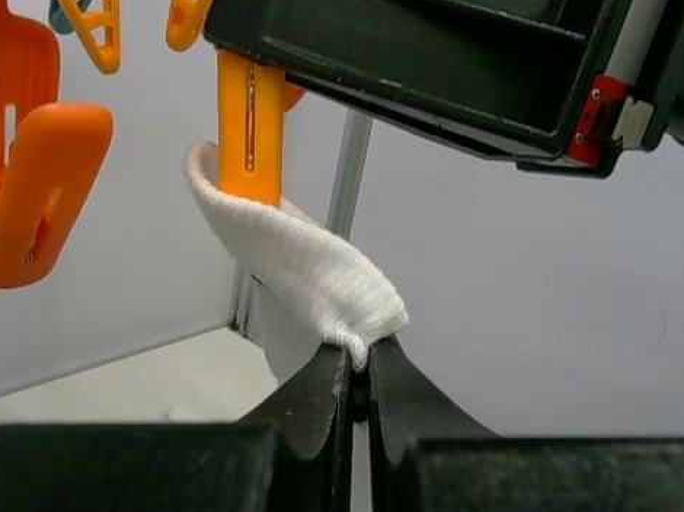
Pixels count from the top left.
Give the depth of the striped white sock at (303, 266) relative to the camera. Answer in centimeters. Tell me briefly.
Along the camera's viewing axis, the striped white sock at (303, 266) is 12.8 centimeters out.
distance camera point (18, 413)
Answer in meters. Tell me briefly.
Point (18, 413) is at a depth of 0.654 meters.
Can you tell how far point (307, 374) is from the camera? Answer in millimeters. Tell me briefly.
Point (307, 374) is at a depth of 102 millimeters.
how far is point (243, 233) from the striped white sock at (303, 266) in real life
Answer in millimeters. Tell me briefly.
The straight-line distance between the striped white sock at (303, 266) and point (243, 233) is 18 millimeters.
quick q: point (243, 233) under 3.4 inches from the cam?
no
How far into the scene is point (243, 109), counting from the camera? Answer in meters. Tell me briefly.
Seen from the camera, point (243, 109) lies at a depth of 0.134 meters.
